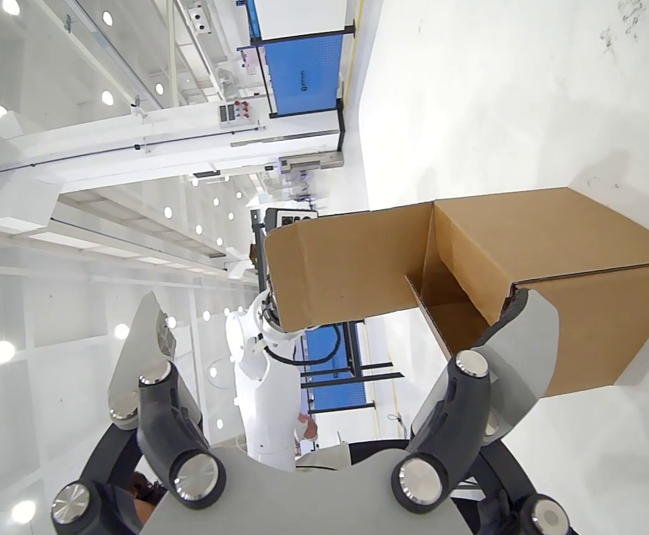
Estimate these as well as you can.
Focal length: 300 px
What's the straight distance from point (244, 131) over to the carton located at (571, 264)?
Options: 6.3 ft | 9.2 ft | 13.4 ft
13.4 ft

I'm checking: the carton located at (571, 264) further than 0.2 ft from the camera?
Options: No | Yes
Yes

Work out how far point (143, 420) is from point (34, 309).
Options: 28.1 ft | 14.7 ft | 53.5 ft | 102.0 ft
14.7 ft

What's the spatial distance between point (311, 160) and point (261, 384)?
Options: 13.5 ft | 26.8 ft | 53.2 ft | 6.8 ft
13.5 ft

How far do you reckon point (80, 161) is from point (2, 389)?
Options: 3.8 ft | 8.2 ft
8.2 ft

